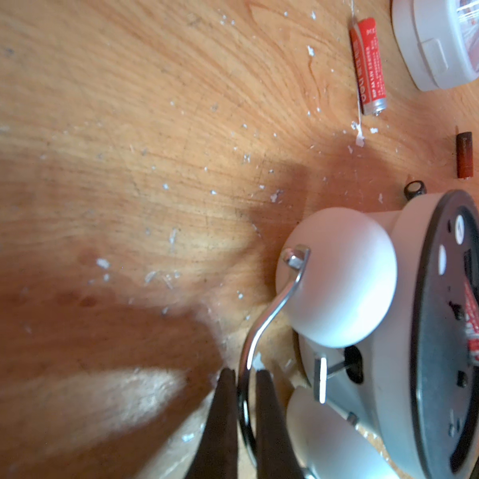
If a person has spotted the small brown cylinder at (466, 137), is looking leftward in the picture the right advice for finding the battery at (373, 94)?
yes

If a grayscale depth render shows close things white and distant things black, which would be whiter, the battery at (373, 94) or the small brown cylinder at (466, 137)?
the battery

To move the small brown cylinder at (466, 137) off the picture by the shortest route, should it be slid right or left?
right

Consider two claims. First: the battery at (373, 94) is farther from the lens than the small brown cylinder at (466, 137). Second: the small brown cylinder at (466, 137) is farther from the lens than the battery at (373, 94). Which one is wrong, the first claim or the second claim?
the first claim

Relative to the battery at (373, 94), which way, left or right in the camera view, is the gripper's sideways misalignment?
left

